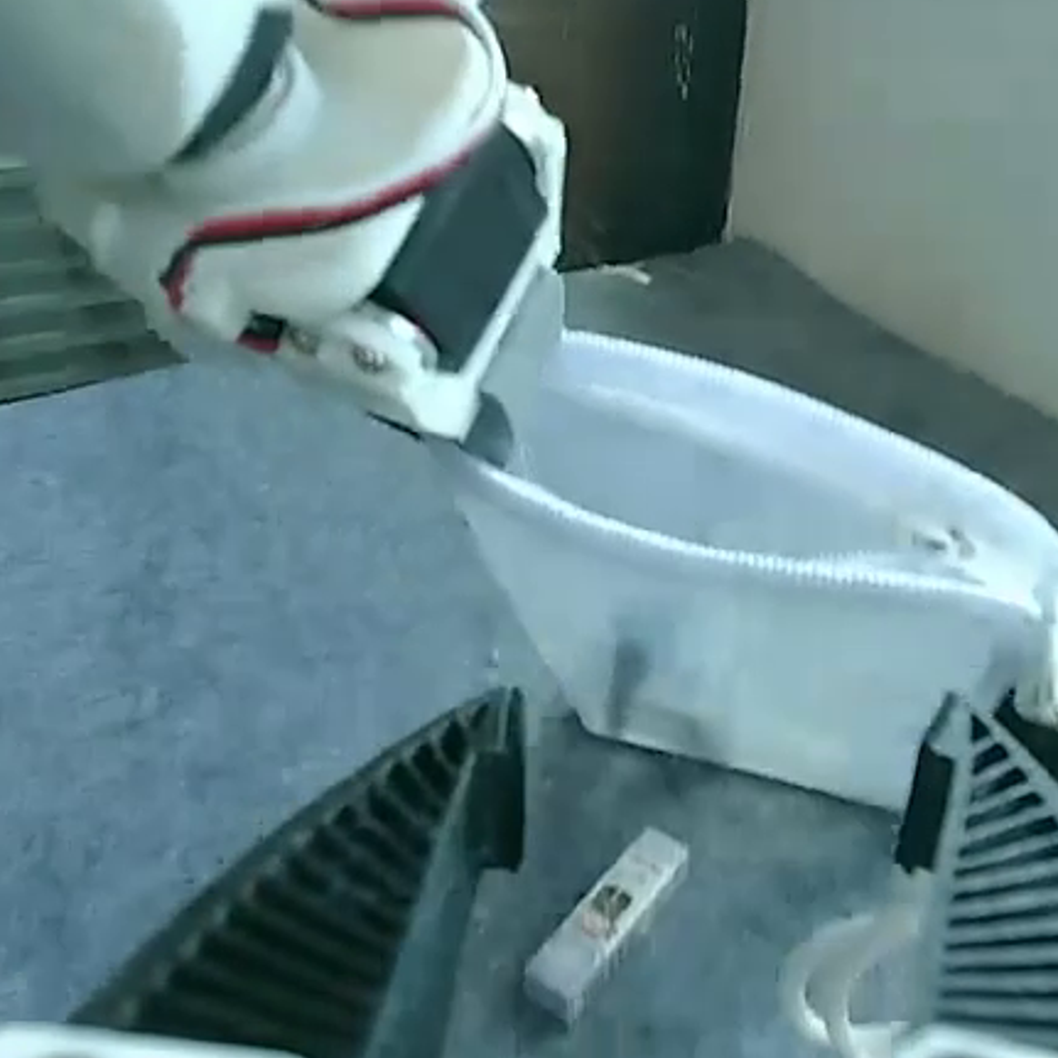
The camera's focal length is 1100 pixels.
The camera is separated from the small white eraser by 12 in.
